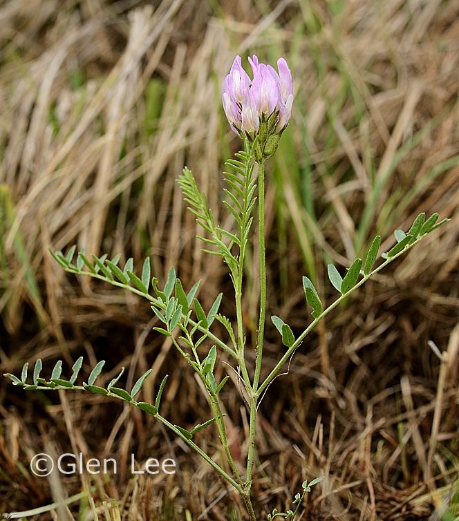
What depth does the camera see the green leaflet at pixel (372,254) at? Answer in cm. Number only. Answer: 26.7
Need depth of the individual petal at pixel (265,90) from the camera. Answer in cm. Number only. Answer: 25.9
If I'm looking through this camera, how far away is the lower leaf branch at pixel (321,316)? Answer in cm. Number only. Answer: 27.0
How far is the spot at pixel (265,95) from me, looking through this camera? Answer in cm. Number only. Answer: 25.8
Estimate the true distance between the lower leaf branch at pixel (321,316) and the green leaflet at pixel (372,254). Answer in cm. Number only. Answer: 2.2
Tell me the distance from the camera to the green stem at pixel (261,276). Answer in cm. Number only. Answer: 27.1
